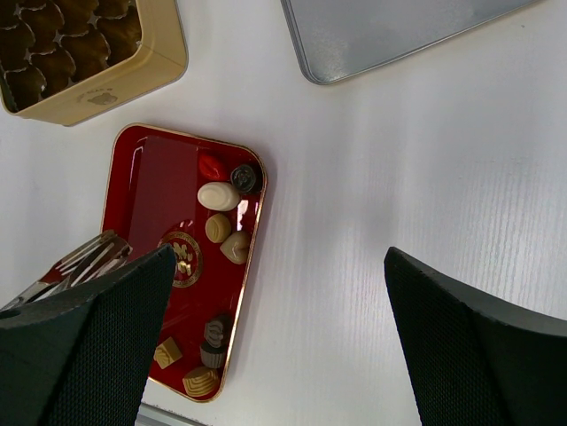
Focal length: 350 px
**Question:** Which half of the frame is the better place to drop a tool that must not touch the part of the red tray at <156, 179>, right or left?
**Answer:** right

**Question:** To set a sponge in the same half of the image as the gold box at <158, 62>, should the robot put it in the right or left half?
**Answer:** left

